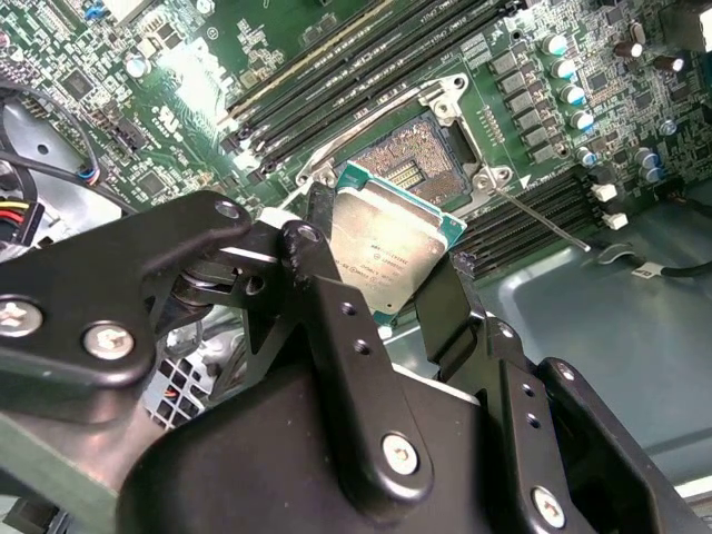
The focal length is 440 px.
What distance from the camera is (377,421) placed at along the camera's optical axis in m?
0.07

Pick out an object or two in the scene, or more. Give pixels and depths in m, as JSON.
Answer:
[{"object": "cpu", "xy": [389, 250], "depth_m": 0.151}]

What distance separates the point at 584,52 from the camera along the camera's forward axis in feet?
0.69

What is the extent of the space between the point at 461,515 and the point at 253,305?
6.8 cm

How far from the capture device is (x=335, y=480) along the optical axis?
0.06 metres

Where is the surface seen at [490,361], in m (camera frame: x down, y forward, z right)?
(0.023, 0.103, 0.032)

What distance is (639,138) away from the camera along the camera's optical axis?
230 millimetres

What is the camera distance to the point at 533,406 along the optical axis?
0.09 m

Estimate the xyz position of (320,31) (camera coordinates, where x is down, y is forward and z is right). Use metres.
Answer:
(-0.110, 0.206, -0.016)

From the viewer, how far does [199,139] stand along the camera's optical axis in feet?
0.77

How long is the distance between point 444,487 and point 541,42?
8.26 inches

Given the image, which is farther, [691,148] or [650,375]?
[691,148]

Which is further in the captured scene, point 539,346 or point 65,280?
point 539,346

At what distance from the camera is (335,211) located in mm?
146

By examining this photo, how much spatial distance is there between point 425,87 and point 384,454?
195 millimetres

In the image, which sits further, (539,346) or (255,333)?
(539,346)

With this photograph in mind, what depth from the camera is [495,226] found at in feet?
0.84

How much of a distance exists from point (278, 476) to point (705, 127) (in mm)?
274
